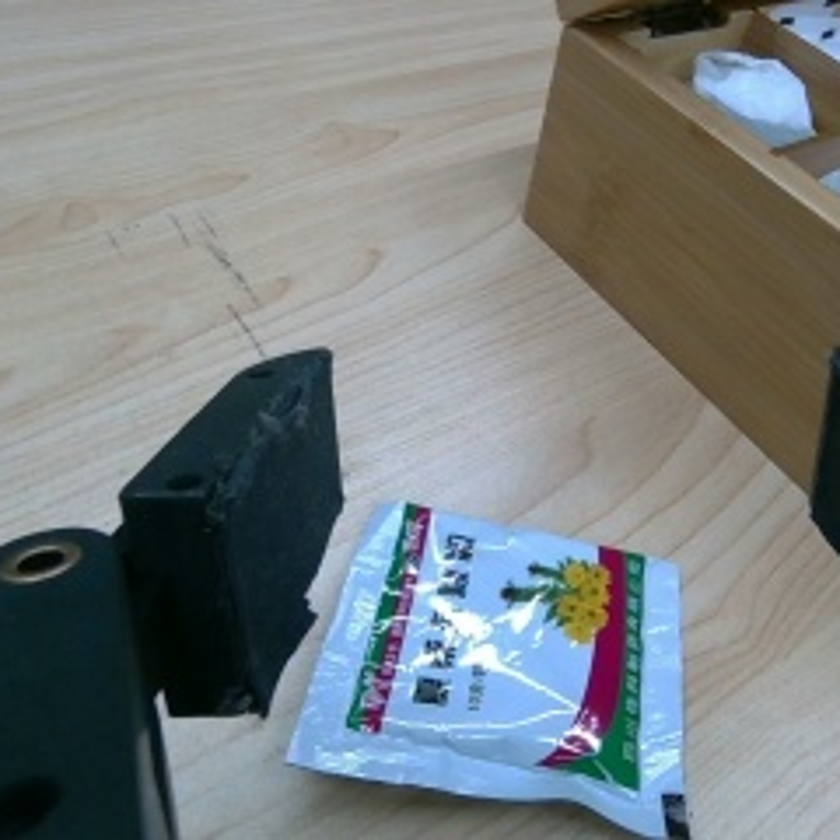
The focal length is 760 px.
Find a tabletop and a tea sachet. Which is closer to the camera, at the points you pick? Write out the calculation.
Tabletop: at (50, 211), depth ≈ 24.8 cm
Tea sachet: at (505, 659), depth ≈ 17.0 cm
Comparison: 17.0 < 24.8
Closer: tea sachet
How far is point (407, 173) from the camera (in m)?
0.293
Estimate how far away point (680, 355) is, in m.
0.245
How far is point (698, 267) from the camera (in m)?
0.226
